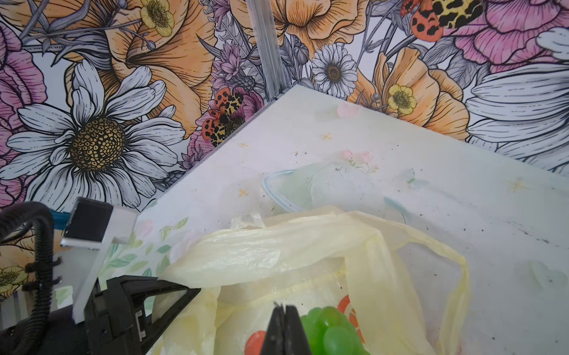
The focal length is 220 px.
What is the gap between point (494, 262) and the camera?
29.6 centimetres

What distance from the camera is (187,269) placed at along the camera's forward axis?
0.235 metres

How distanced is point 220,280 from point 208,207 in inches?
9.24

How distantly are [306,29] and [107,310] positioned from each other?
578 mm

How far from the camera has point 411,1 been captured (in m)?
0.364

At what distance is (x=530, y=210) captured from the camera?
0.327 metres

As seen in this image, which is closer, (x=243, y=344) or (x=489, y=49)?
(x=243, y=344)

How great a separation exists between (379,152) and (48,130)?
0.588 meters

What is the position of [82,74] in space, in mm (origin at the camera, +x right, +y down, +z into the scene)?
(-336, -161, 382)

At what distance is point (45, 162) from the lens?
38.6cm

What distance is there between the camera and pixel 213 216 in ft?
1.426

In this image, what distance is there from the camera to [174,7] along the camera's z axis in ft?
1.454

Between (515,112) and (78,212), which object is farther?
(515,112)

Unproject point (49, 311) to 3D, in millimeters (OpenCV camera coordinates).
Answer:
(-187, 100, 170)

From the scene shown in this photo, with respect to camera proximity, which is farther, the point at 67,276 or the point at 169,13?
the point at 169,13

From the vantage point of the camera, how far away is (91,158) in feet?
1.416
